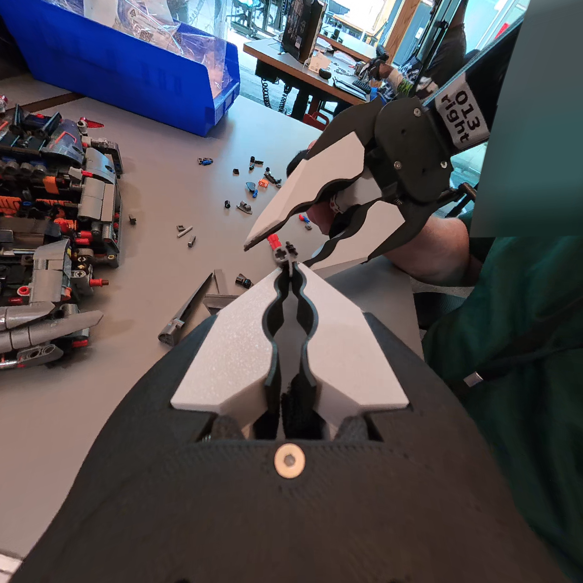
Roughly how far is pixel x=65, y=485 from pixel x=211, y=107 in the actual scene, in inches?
The distance is about 18.9in.
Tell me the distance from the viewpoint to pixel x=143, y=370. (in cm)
19.1cm.
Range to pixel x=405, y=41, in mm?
Somewhere near 3395mm.
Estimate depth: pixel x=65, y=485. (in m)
0.143m from the camera.
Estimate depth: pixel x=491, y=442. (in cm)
That's 20.2cm.
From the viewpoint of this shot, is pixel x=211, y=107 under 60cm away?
Yes.
